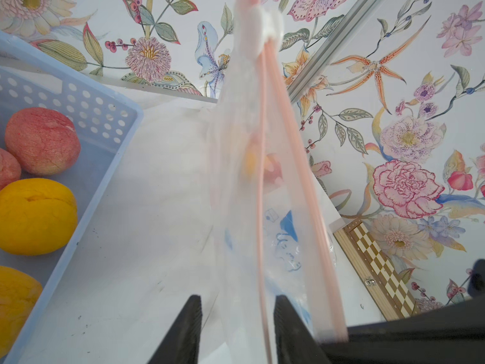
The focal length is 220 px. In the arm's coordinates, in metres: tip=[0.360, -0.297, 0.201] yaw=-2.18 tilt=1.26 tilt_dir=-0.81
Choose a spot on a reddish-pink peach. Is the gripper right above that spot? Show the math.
Reddish-pink peach: at (41, 140)
Spot straight below the gripper: (137, 355)
Error right in the image ≈ -0.154 m
Error up in the image ≈ 0.153 m
Image right, in the arm's axes = (cos(yaw), sin(yaw)) = (cos(-2.18), sin(-2.18)) = (-0.572, -0.820)
Image up, in the arm's axes = (-sin(yaw), cos(yaw)) = (0.820, -0.572)
Move = error right · image right + error up · image up = -0.154 · (-0.572, -0.820) + 0.153 · (0.820, -0.572) = (0.214, 0.039) m
Goal = tip + move = (0.360, -0.297) + (0.214, 0.039) = (0.574, -0.258) m
Distance to move = √(0.214² + 0.039²) = 0.218 m
Lined up (within 0.02 m)? 0.218 ≥ 0.02, so no
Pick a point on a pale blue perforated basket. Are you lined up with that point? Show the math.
Pale blue perforated basket: at (93, 99)
Spot straight below the gripper: (137, 355)
Error right in the image ≈ -0.137 m
Error up in the image ≈ 0.226 m
Image right, in the arm's axes = (cos(yaw), sin(yaw)) = (cos(-2.18), sin(-2.18)) = (-0.572, -0.820)
Image up, in the arm's axes = (-sin(yaw), cos(yaw)) = (0.820, -0.572)
Move = error right · image right + error up · image up = -0.137 · (-0.572, -0.820) + 0.226 · (0.820, -0.572) = (0.264, -0.017) m
Goal = tip + move = (0.360, -0.297) + (0.264, -0.017) = (0.624, -0.314) m
Distance to move = √(0.264² + (-0.017)²) = 0.265 m
Lined up (within 0.02 m)? 0.265 ≥ 0.02, so no
